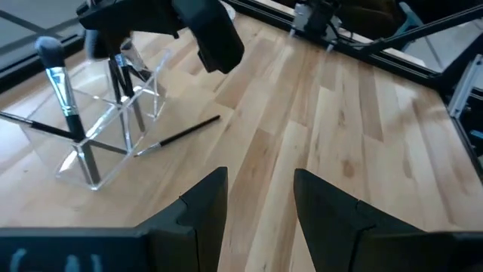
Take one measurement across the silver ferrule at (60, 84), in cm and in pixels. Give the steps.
Actual span: about 4.0 cm
Opposite edges: (55, 67), (71, 115)
Apparent span = sqrt((71 - 55)^2 + (115 - 67)^2) = 51 px
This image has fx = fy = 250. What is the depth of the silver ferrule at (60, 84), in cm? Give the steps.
Distance = focal length * actual span / apparent span = 250 * 4.0 / 51 = 19.6 cm
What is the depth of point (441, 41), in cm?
319.9
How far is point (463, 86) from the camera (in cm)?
56.9
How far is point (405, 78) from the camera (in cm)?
64.3
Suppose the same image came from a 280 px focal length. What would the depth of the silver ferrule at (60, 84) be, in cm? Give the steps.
Distance = focal length * actual span / apparent span = 280 * 4.0 / 51 = 22.0 cm
